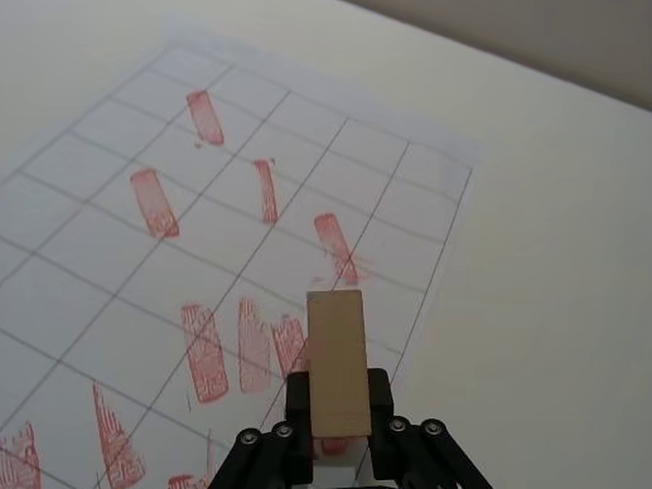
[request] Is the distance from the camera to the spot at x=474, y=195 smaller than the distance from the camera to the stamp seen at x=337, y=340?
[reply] No
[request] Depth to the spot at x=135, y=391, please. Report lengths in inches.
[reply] 7in
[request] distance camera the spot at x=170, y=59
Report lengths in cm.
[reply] 27cm
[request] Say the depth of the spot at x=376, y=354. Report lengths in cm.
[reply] 20cm
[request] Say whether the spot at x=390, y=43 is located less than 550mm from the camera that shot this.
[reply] Yes
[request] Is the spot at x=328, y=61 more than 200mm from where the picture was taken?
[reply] Yes
